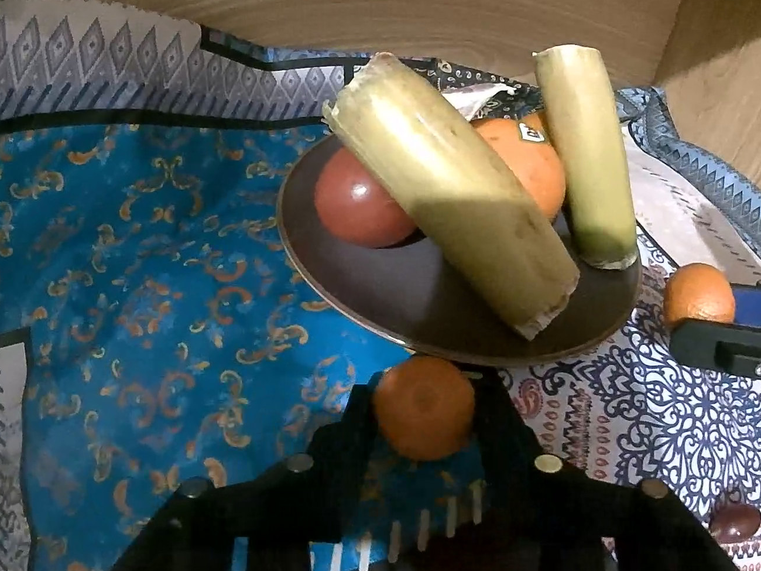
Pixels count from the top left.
the mandarin at 423,400 measured width (cm): 3.2
the dark brown plate at 407,294 → the dark reddish fruit at 355,207 length (cm): 4.2
the dark reddish fruit at 355,207 observed depth (cm): 13.5
camera-to-dark brown plate at 407,294 distance (cm): 15.0
